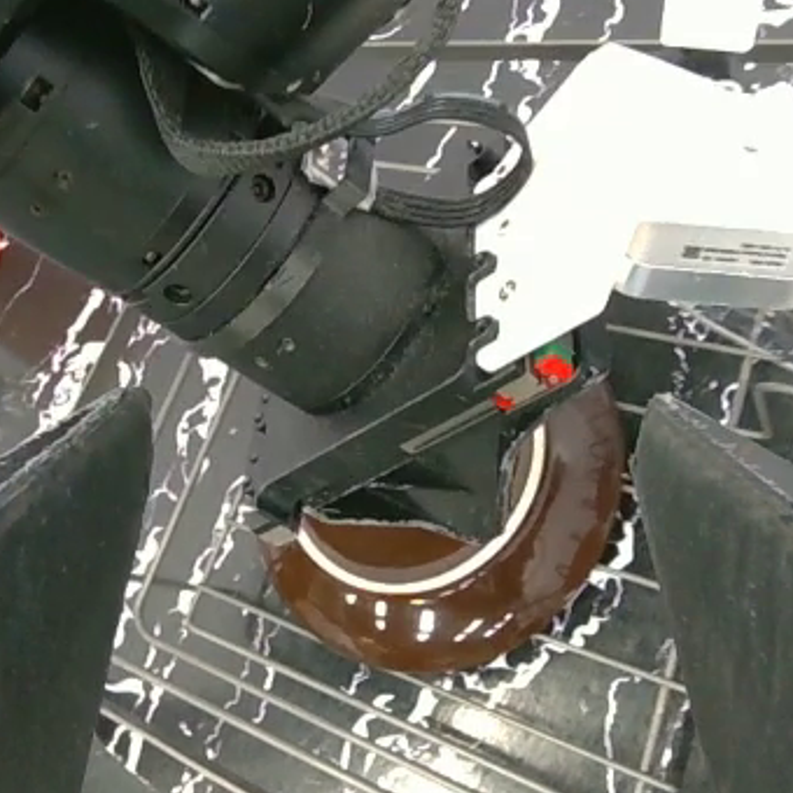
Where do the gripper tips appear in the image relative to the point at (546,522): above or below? In the image, the gripper tips are above the point at (546,522).
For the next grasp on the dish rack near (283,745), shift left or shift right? Hmm, left.
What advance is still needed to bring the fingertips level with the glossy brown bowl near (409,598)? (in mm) Looks like 50 millimetres.
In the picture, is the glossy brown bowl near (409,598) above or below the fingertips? In the picture, the glossy brown bowl near (409,598) is below the fingertips.
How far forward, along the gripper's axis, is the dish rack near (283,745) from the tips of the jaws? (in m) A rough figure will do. Looks like 0.02 metres.
